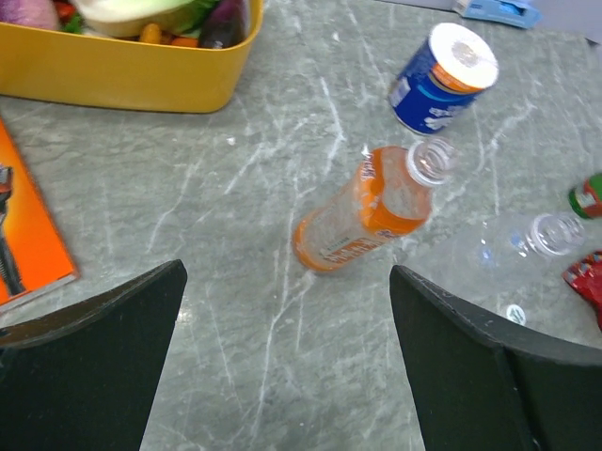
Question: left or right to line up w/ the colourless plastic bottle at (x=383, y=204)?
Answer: Right

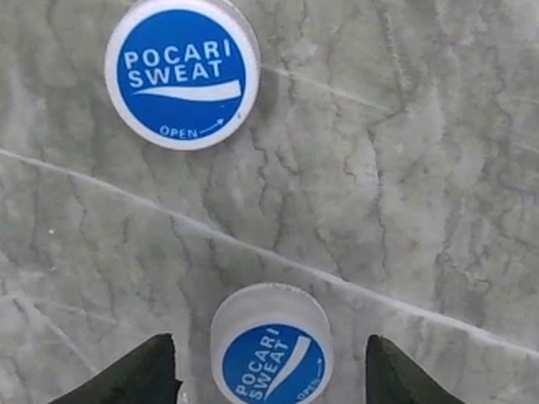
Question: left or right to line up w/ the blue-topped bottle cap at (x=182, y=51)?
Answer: Left

